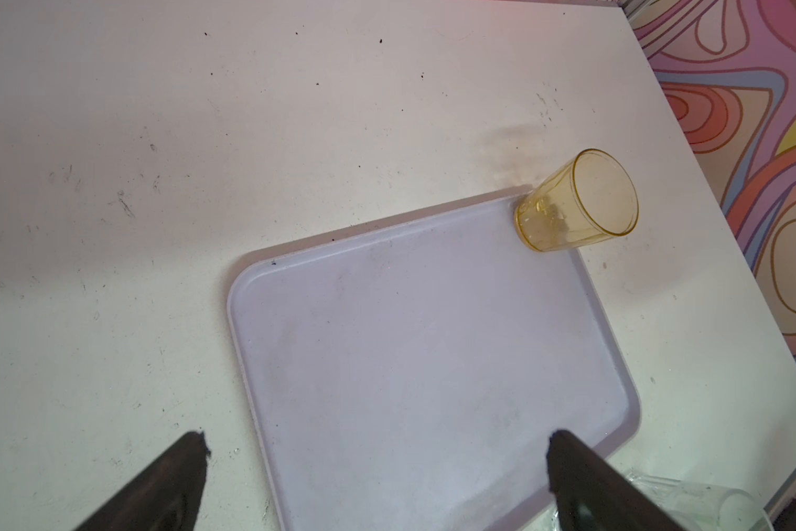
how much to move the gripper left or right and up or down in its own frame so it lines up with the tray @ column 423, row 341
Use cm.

right 4.8 cm / down 12.7 cm

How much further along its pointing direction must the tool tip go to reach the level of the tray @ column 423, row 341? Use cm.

19.6 cm

